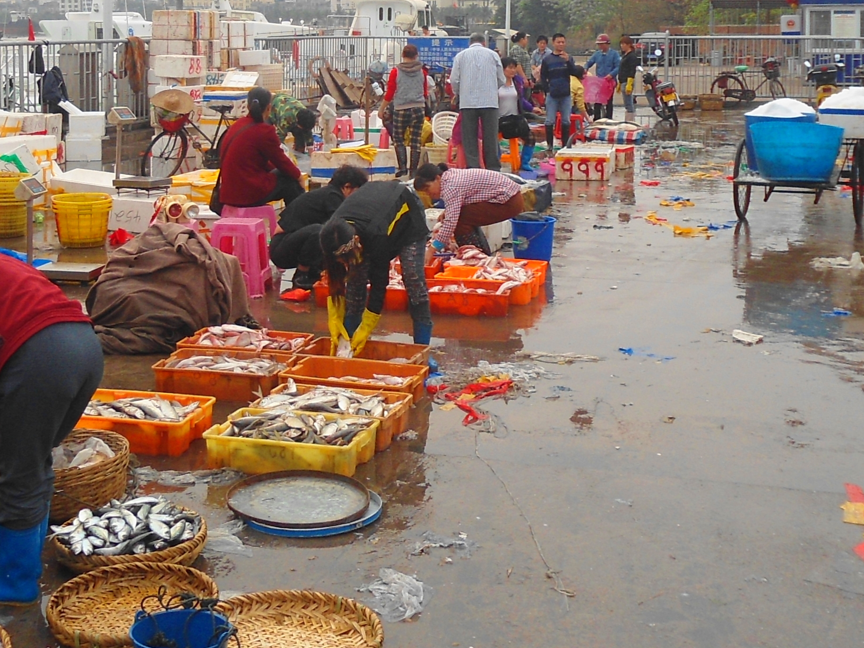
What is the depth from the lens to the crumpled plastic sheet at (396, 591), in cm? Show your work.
Opposite edges: (359, 589), (425, 589)
True size across the view: about 26.6 cm
Size in the image = 425 - 359 = 66 px
Focal length: about 1210 px
Distance = focal length * true size / size in the image = 1210 * 26.6 / 66 = 487.7 cm
